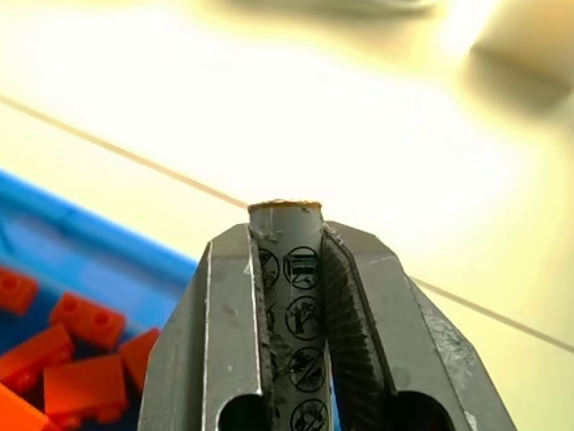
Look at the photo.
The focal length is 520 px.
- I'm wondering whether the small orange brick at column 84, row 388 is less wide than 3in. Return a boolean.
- true
